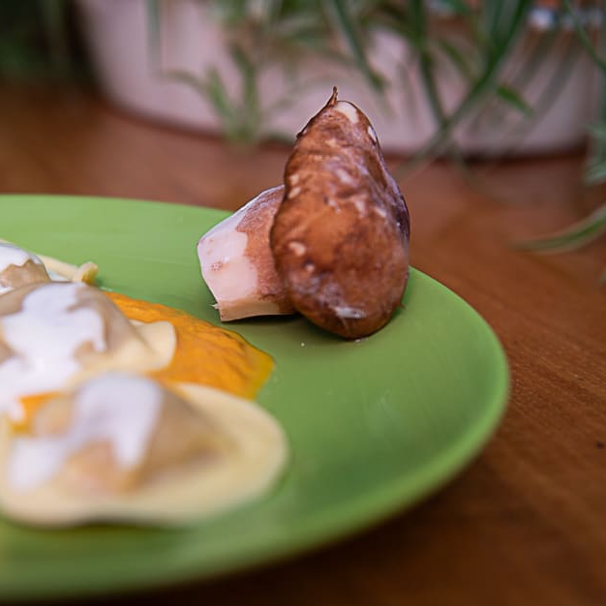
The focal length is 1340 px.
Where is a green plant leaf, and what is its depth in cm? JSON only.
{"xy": [585, 226], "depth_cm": 44.5}
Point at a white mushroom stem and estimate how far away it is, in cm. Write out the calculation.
Position in the image: (244, 261)
Edges: (241, 318), (248, 201)
Apparent size = sqrt((248 - 241)^2 + (318 - 201)^2) = 117 px
Real size ≈ 3.0 cm
Depth = focal length * real size / apparent size = 1340 * 3.0 / 117 = 34.4 cm
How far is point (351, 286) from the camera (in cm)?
32.0
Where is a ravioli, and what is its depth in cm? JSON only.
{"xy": [134, 454], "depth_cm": 26.0}
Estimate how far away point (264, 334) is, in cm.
34.5
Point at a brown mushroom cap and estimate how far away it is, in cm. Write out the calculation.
Position in the image: (342, 225)
Edges: (334, 91), (349, 337)
Apparent size = sqrt((349 - 334)^2 + (337 - 91)^2) = 246 px
Real size ≈ 5.9 cm
Depth = focal length * real size / apparent size = 1340 * 5.9 / 246 = 32.1 cm
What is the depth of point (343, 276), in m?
0.319
